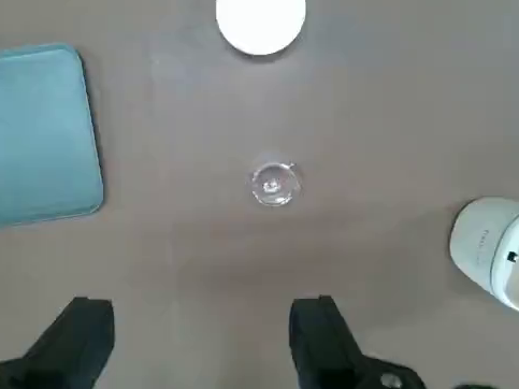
<question>Could a parallel gripper set to 9 cm close around the upright measuring cup?
A) Yes
B) No</question>
<answer>A</answer>
<question>Find the depth of the upright measuring cup.
A) 43.8 cm
B) 88.8 cm
C) 62.4 cm
D) 126.5 cm</question>
<answer>C</answer>
